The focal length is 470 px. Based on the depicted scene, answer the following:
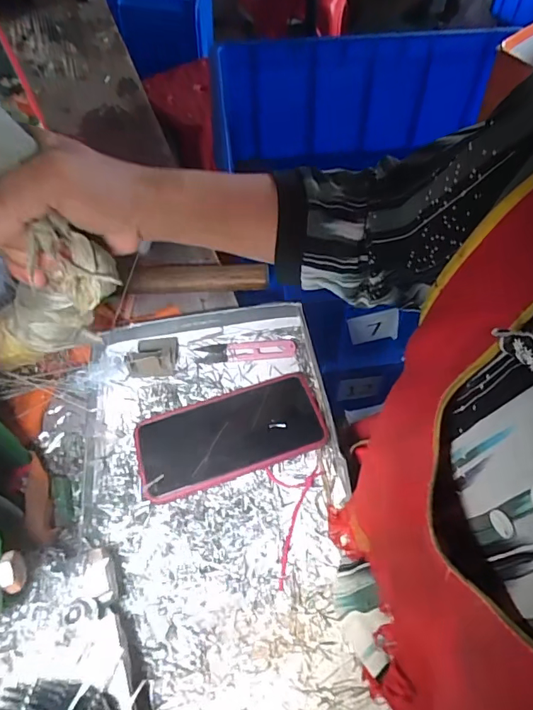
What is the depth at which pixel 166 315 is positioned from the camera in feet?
1.732

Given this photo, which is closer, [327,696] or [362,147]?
[327,696]

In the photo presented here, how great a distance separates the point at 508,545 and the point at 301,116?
886 mm

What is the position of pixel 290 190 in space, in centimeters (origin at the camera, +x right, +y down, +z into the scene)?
(1.7, -11.6, 32.1)

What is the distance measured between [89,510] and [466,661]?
285 millimetres

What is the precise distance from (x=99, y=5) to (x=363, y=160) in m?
0.634

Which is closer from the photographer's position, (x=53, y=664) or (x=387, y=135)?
(x=53, y=664)

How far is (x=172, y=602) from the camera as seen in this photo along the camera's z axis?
360 millimetres

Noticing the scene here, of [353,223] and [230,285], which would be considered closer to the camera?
[353,223]

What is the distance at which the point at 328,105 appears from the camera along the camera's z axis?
87.0 centimetres

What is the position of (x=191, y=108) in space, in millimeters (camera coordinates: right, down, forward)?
(-188, -624, 1164)

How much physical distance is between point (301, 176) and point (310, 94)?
0.638m

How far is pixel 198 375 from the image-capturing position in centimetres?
47.5

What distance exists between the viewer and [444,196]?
278mm

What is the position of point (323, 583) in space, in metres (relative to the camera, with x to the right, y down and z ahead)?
(0.045, 0.174, 0.368)

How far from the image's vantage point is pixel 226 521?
39.2 centimetres

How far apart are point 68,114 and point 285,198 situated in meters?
0.637

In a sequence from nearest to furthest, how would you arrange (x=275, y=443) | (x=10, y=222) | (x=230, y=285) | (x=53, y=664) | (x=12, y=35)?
1. (x=10, y=222)
2. (x=53, y=664)
3. (x=275, y=443)
4. (x=230, y=285)
5. (x=12, y=35)

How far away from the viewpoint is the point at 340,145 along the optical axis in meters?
0.972

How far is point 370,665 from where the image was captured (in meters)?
0.293

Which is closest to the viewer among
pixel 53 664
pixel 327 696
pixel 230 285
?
pixel 53 664

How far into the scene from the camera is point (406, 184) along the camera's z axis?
1.035 ft

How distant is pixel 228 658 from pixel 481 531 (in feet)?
0.707
